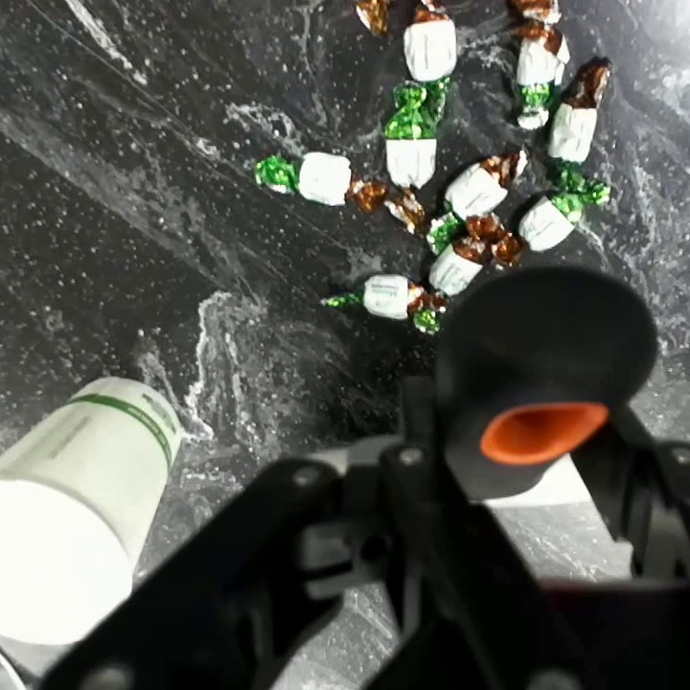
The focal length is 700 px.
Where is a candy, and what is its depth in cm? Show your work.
Location: (411, 163)
Opposite edges: (409, 81), (409, 186)
Size in the image = 186 − 81 = 105 px
Real size ≈ 4.3 cm
Distance from the camera = focal length × real size / size in the image = 700 × 4.3 / 105 = 28.7 cm
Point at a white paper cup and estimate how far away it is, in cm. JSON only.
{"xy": [53, 517], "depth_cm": 28.0}
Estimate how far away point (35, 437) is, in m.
0.315
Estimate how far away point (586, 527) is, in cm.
39.4
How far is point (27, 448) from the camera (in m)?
0.304
